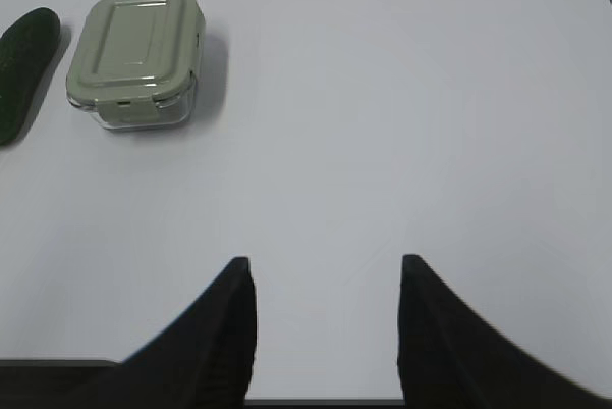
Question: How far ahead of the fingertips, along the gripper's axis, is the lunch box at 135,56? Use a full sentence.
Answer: Looking down the gripper's axis, the fingertips are behind the lunch box at 135,56 by 0.328 m.

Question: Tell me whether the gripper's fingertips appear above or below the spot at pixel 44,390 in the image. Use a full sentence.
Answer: In the image, the gripper's fingertips are above the spot at pixel 44,390.

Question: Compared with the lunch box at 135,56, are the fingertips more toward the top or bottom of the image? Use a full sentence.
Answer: The fingertips are nearer the bottom of the image than the lunch box at 135,56.

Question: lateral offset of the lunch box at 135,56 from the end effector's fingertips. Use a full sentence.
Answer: Measured sideways from the fingers, the position of the lunch box at 135,56 is 0.149 m to the left.

